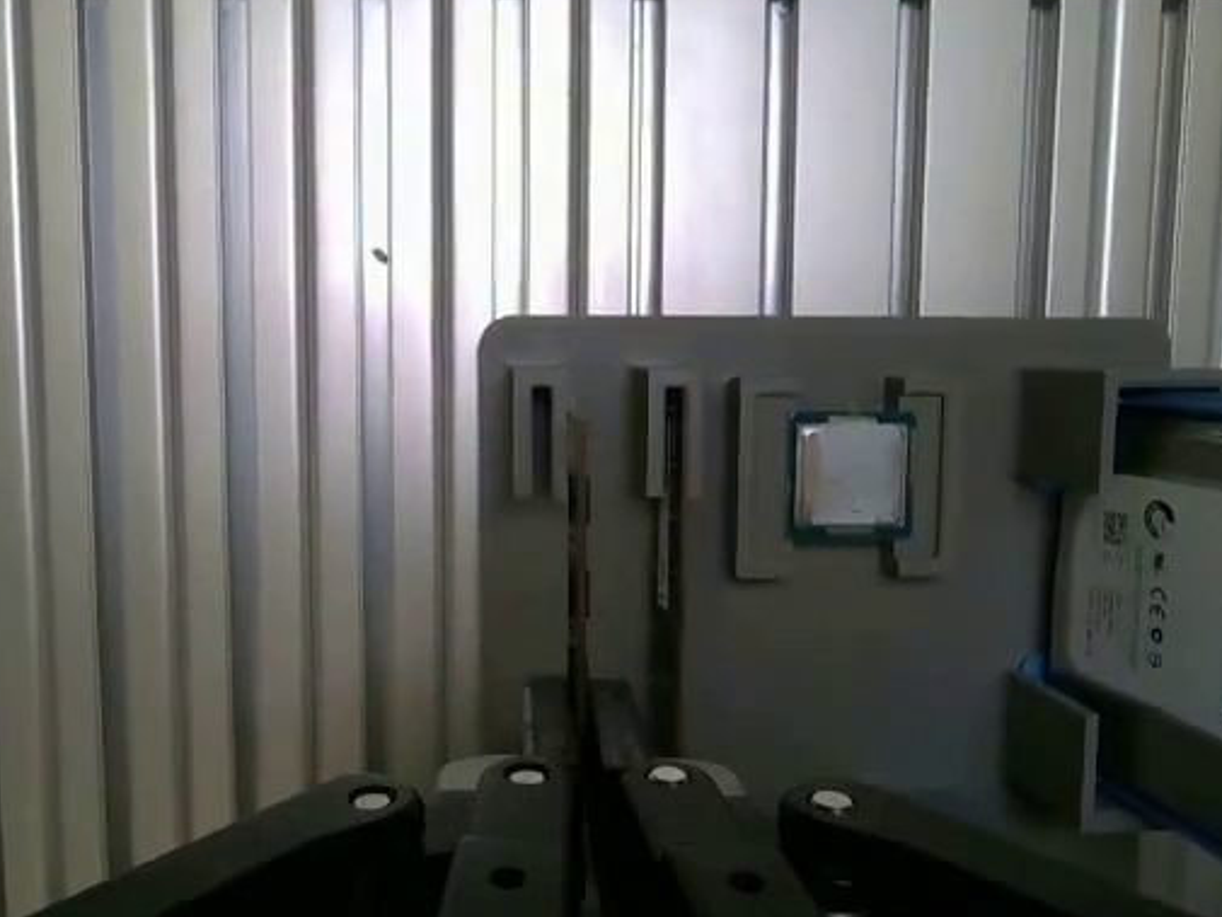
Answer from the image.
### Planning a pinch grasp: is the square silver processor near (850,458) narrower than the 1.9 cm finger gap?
no

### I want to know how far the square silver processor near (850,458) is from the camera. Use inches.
approx. 10.5 in

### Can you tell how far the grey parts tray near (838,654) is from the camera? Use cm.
approx. 28.4 cm

